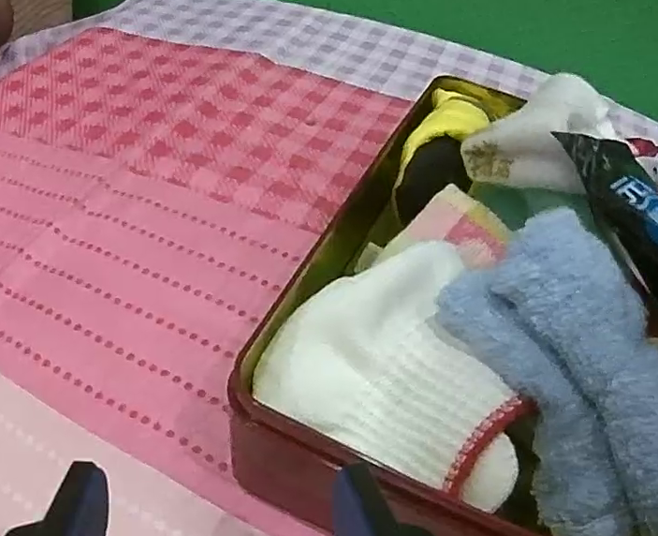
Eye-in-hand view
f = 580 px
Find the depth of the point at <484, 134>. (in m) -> 0.219 metres
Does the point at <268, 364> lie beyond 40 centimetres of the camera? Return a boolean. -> false
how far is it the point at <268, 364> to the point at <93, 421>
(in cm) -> 7.1 centimetres
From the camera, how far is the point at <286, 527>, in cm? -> 17.0 centimetres
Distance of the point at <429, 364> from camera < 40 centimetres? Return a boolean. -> true
